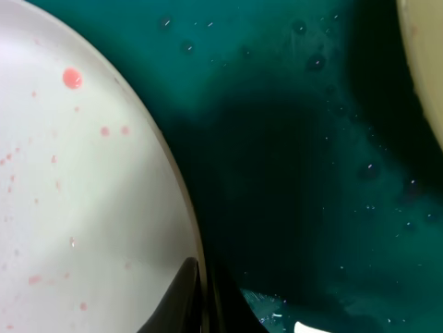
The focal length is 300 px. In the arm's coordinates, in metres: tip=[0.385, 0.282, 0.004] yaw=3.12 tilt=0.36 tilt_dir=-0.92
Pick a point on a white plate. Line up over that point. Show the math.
White plate: at (40, 166)
Going straight down, the gripper lands at: (205, 268)
Offset right in the picture: about -0.062 m
Offset up in the picture: about 0.032 m
Picture right, in the arm's axes = (cos(yaw), sin(yaw)) = (cos(3.12), sin(3.12)) = (-1.000, 0.022)
Picture up, in the arm's axes = (-sin(yaw), cos(yaw)) = (-0.022, -1.000)
Move = offset right * picture right + offset up * picture up = -0.062 * (-1.000, 0.022) + 0.032 * (-0.022, -1.000) = (0.061, -0.033) m
Target = tip + move = (0.385, 0.282) + (0.061, -0.033) = (0.446, 0.249) m
Length of the move = sqrt(0.061^2 + (-0.033)^2) = 0.069 m
Lined up to begin with (within 0.02 m)? 0.069 >= 0.02, so no
